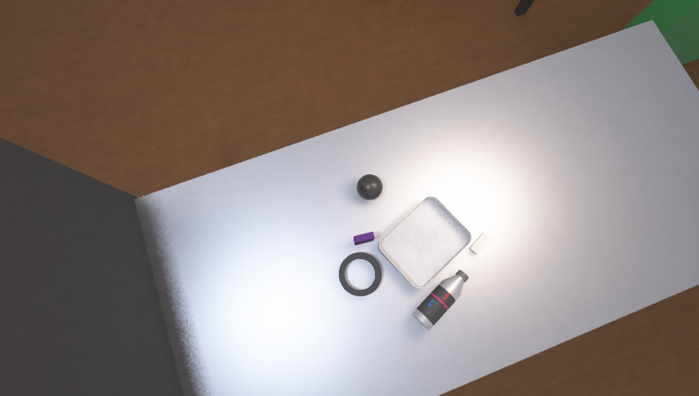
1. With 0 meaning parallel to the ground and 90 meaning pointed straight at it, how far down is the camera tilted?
77 degrees
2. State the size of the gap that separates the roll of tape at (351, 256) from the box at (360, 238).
2.0 centimetres
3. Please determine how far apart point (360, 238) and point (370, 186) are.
12.8 centimetres
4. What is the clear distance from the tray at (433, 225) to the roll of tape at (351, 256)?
2.2 centimetres
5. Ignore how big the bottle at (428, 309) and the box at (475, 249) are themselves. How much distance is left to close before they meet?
6.3 centimetres
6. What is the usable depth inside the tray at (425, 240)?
3.2 centimetres
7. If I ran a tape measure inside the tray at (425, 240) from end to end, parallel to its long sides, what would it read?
19.3 centimetres
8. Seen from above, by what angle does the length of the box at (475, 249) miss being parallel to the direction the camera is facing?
40 degrees
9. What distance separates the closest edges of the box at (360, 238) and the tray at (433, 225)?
1.5 centimetres
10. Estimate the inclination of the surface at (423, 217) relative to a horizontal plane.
0 degrees
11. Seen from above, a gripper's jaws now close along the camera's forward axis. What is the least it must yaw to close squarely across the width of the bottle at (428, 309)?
45 degrees
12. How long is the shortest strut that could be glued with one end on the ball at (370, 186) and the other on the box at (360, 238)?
8.4 centimetres
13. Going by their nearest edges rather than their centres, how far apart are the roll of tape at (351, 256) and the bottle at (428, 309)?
10.0 centimetres
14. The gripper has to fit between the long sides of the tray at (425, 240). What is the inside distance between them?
15.3 centimetres
